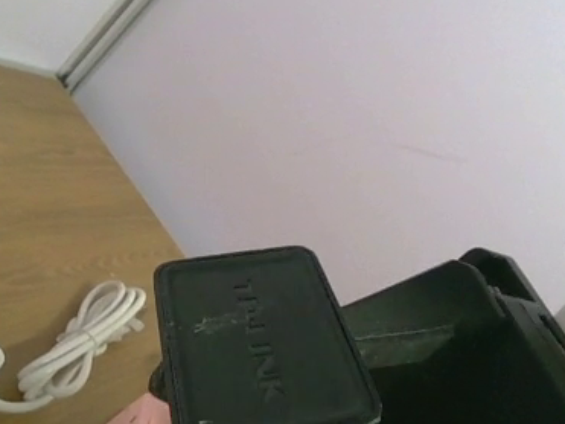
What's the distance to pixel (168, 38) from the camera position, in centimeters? It's roughly 84cm from the lens.
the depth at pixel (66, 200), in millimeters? Roughly 643mm from the viewpoint.
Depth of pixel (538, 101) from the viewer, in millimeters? Its depth is about 677mm.
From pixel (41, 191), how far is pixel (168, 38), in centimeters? roughly 32cm
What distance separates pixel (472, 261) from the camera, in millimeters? Pixel (472, 261) sits about 161mm away.
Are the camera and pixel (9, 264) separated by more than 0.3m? yes
